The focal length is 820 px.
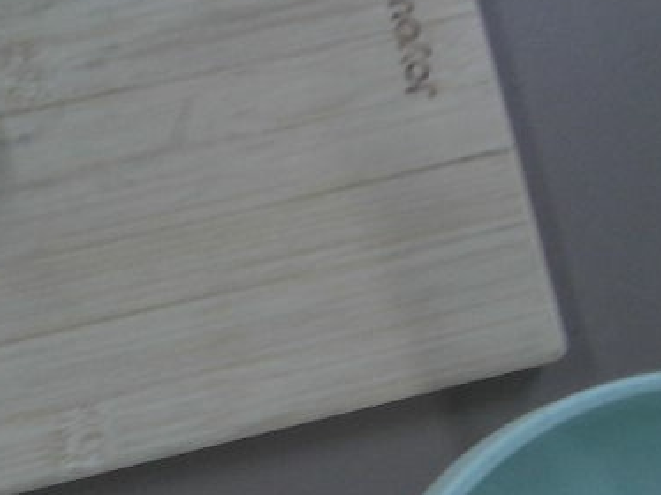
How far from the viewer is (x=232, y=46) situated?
0.846 ft

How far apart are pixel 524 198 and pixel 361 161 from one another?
0.050 meters

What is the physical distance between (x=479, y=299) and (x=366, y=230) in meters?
0.039

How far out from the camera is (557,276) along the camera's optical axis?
0.264 meters

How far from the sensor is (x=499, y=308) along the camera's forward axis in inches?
9.68

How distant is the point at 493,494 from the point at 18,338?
0.457ft

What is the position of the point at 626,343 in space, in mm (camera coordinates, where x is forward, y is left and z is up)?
(261, -92, -30)

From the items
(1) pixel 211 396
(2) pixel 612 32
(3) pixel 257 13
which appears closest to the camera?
(1) pixel 211 396

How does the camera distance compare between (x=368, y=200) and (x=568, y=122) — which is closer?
(x=368, y=200)

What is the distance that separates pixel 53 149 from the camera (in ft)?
0.811

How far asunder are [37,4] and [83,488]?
15.0 cm

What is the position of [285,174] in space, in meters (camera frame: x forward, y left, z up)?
(0.250, 0.014, 0.022)

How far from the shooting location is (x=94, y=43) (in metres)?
0.255

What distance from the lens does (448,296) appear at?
0.805 ft

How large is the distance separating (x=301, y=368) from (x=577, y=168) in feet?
0.368

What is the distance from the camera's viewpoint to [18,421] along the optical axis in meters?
0.229

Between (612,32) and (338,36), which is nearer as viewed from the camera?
(338,36)

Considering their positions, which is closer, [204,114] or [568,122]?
[204,114]

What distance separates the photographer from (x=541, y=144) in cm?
27.3

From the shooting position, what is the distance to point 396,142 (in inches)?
10.02

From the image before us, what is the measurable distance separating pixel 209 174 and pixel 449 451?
11.2 centimetres

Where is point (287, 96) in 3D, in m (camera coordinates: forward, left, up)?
(0.255, 0.013, 0.046)

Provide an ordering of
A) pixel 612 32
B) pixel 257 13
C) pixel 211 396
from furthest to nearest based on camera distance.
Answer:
pixel 612 32, pixel 257 13, pixel 211 396
